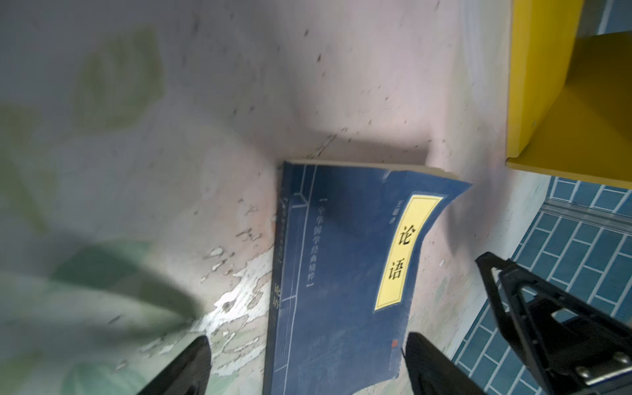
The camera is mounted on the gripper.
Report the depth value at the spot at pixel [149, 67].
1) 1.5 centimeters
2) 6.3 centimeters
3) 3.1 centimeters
2
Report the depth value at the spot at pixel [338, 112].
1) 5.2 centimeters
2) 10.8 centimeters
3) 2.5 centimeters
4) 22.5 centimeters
2
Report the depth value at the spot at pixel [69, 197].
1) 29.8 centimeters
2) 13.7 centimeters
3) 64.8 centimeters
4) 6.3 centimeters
4
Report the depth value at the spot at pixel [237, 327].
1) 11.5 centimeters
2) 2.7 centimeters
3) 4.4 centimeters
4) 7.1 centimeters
1
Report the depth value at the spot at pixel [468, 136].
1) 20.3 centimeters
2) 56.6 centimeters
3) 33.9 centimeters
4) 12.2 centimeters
1
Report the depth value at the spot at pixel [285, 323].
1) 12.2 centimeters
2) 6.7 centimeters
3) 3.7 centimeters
1
